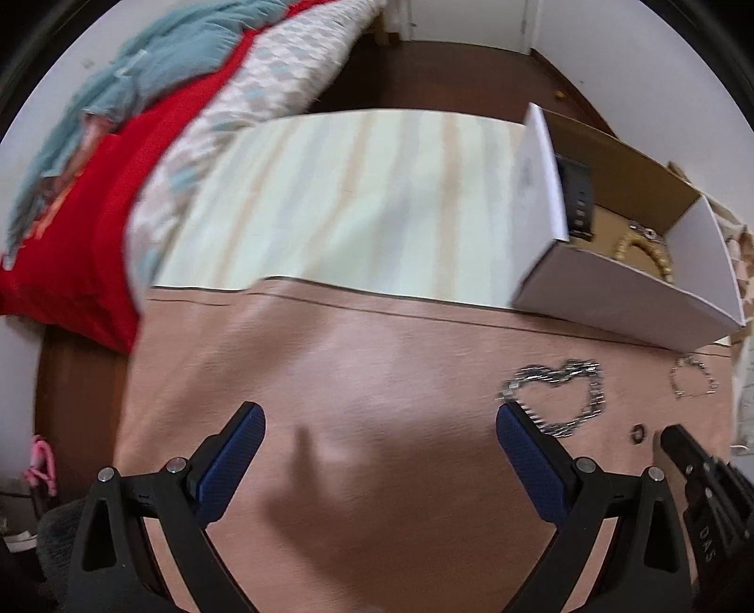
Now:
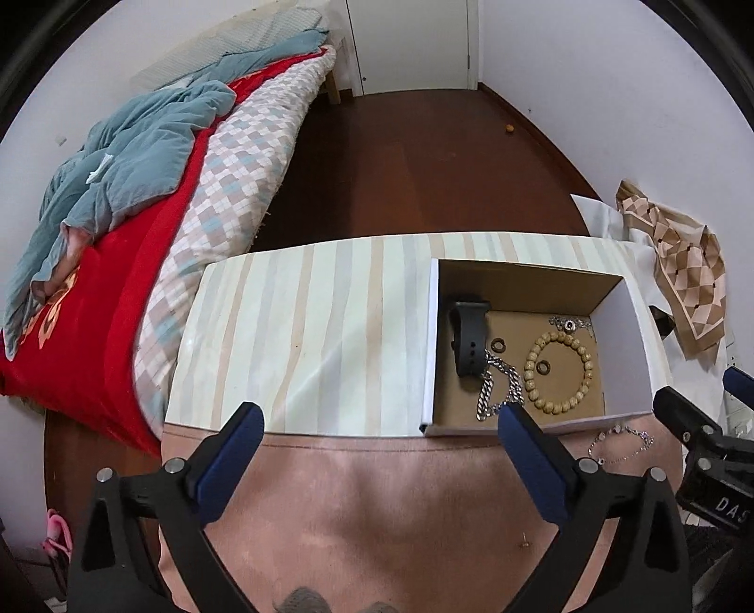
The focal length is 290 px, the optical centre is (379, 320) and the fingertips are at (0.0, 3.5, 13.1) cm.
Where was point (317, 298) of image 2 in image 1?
[379, 149]
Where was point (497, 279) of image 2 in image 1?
[596, 152]
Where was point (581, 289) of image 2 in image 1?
[665, 197]
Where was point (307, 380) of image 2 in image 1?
[359, 220]
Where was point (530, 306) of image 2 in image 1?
[615, 203]
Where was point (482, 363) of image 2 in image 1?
[591, 217]
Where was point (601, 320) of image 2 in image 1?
[677, 241]
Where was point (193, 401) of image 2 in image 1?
[198, 253]
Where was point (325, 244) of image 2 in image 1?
[389, 111]
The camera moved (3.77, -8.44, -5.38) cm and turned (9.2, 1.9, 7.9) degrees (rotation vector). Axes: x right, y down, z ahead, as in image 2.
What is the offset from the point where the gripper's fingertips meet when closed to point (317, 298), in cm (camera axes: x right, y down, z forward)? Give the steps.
Match in image 1: (379, 149)
Lens distortion: too large to triangulate
Depth by eye ≈ 28.8 cm
Right of the camera = (x - centre x) × depth / focal length = (317 - 379) × 28.8 / 290 = -6.2 cm
Down from the camera = (y - centre y) × depth / focal length = (298 - 320) × 28.8 / 290 = -2.2 cm
From the fingertips = (right, down, depth) - fingertips = (-6.2, -2.2, 28.8) - (0.0, 3.5, 13.1) = (-6.2, -5.7, 15.7) cm
Would the fingertips close on that exact spot? no
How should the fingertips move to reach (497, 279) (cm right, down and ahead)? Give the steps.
Match in image 1: (596, 152)
Lens distortion: too large to triangulate
Depth by eye ≈ 21.7 cm
Right of the camera ≈ 9.5 cm
Down from the camera ≈ -3.2 cm
From the fingertips = (right, down, depth) - fingertips = (9.5, -3.2, 21.7) - (0.0, 3.5, 13.1) = (9.5, -6.7, 8.6) cm
Would the fingertips close on that exact spot? no
